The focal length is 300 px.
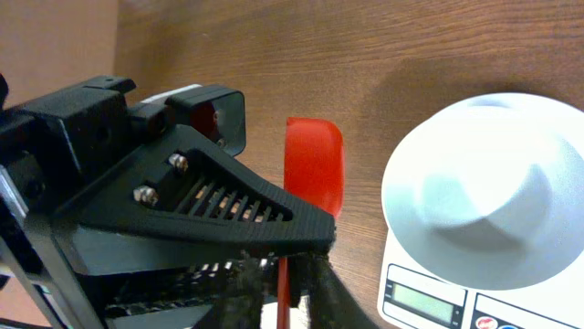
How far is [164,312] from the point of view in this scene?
101mm

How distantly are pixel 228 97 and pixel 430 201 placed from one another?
0.186 m

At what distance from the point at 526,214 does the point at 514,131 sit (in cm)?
6.0

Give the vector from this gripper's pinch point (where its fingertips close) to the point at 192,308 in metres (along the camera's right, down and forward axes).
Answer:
(-0.034, 0.016, 0.008)

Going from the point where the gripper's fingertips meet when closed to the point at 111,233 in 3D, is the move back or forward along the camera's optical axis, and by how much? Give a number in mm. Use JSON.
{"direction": "back", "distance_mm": 18}

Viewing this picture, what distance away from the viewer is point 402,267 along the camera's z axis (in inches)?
10.93

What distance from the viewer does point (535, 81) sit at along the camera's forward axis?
24.3 centimetres

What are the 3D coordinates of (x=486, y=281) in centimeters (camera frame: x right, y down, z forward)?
(12.9, 7.7, 19.2)

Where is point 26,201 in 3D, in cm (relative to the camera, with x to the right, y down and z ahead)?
(-7.1, 1.0, 8.0)

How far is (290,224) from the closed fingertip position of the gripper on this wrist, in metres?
0.015

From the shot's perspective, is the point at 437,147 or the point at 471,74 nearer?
the point at 437,147

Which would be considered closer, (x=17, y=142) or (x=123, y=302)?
(x=17, y=142)

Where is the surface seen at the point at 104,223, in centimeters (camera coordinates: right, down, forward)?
(-4.9, 1.6, 7.7)

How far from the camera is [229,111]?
6.84 inches

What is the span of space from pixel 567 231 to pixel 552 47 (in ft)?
0.504

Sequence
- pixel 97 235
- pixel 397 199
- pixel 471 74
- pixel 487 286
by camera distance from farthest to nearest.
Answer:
pixel 471 74 → pixel 397 199 → pixel 487 286 → pixel 97 235

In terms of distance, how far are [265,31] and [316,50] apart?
0.105m

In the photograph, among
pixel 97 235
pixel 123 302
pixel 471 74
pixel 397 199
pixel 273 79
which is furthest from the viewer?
pixel 273 79

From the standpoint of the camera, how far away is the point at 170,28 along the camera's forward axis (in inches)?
23.77

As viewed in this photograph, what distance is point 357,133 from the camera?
33.8 centimetres

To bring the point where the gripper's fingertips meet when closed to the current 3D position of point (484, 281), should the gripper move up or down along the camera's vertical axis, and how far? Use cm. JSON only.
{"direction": "down", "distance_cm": 4.2}

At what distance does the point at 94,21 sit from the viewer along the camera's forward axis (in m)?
0.725

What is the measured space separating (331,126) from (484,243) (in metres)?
0.174

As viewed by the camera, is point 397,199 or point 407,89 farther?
point 407,89

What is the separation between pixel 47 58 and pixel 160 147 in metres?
0.788

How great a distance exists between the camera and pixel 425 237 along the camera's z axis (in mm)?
236

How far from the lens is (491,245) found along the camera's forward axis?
220mm
